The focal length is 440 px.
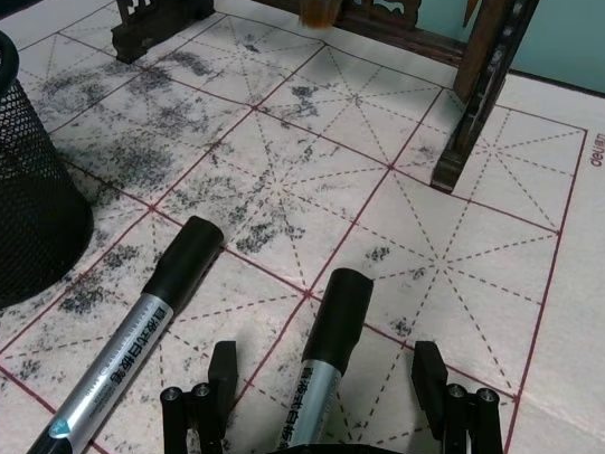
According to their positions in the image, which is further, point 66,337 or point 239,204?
point 239,204

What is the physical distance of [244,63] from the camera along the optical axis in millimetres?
335

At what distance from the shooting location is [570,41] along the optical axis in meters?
0.32

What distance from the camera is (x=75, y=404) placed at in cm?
16.8

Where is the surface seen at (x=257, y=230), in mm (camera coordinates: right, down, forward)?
(-24, 2, 239)

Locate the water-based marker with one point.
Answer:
(336, 318)

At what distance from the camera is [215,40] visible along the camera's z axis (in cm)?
35.4

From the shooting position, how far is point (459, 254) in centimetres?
23.1

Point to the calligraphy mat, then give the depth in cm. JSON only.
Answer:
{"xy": [487, 272], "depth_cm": 22.3}

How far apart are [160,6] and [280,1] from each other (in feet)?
0.36

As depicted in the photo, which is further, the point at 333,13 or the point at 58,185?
the point at 333,13

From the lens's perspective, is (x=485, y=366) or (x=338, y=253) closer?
(x=485, y=366)

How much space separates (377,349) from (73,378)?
13.2 centimetres

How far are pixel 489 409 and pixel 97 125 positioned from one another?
27.6 centimetres

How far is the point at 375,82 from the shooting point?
324 mm

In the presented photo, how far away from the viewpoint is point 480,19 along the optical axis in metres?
0.22

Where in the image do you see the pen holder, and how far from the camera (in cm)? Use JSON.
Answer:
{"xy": [6, 182], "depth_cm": 17.4}

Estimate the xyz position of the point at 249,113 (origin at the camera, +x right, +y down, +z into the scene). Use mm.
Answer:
(-36, -77, 297)

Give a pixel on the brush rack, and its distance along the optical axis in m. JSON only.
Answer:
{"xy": [498, 48], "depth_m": 0.219}

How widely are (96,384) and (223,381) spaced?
6.3cm

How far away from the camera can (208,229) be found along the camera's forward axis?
0.22m
